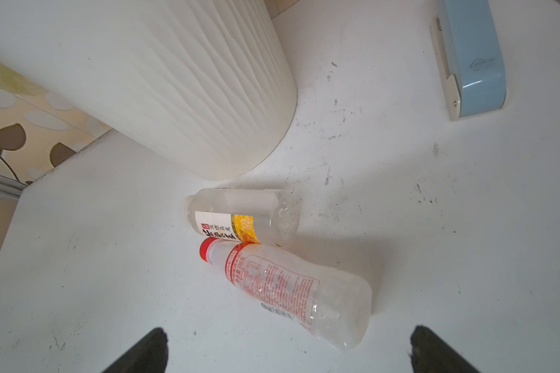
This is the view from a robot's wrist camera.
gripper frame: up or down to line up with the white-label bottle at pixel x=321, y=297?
down

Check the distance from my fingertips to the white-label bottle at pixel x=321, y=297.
3.8 in

